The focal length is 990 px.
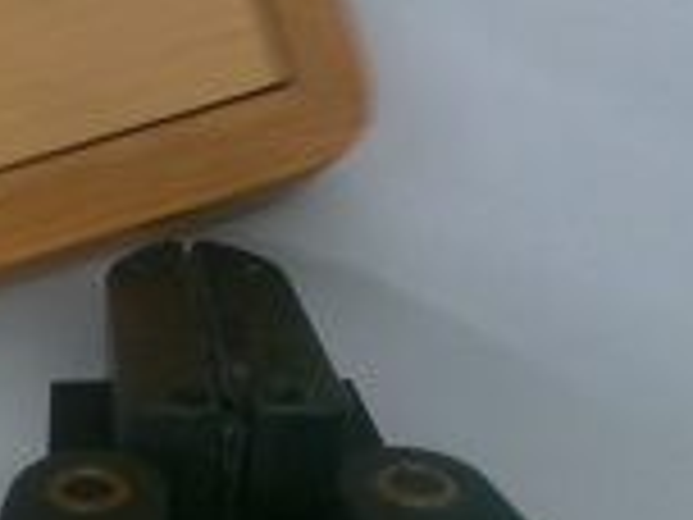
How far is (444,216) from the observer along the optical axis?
0.15 meters

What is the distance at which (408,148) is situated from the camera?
152 mm

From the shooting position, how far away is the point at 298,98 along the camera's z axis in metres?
0.13

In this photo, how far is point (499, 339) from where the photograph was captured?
0.15 metres

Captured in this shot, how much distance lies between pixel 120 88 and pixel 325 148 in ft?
0.09

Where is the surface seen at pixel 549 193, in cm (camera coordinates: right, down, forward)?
(2.9, -1.0, 15.7)

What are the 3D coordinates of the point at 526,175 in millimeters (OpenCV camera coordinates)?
(25, -12, 157)

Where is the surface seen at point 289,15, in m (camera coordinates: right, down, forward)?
(-0.008, -0.032, 0.132)

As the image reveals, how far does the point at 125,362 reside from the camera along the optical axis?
0.274 ft

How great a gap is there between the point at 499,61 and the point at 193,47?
51mm

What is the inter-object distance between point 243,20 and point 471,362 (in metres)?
0.06

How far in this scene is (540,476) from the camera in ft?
0.50

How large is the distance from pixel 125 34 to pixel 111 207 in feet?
0.08

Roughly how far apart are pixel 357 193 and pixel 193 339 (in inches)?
2.52

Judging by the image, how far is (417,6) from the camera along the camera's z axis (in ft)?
0.51

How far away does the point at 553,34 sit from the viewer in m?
0.16

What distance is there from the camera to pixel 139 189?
12.1 cm
